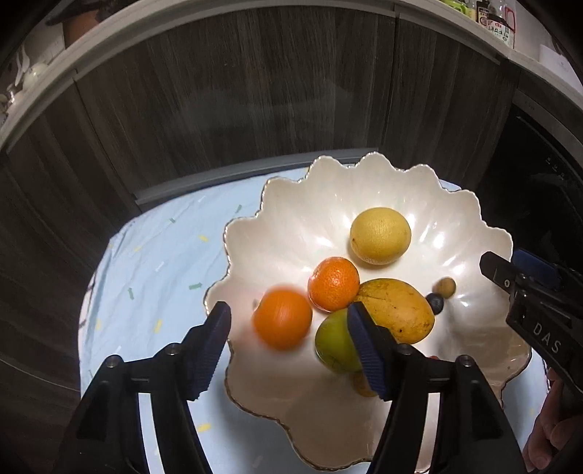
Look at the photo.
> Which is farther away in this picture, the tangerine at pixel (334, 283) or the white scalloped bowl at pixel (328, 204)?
white scalloped bowl
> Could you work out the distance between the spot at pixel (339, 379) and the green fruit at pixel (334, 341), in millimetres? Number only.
48
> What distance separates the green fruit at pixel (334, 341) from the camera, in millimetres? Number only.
137
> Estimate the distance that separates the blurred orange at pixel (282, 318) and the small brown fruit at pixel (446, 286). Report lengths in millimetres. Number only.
162
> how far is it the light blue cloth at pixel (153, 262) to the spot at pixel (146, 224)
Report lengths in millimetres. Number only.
77
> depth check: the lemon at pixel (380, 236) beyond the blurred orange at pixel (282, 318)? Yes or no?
yes
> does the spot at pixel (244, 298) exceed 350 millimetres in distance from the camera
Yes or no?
no
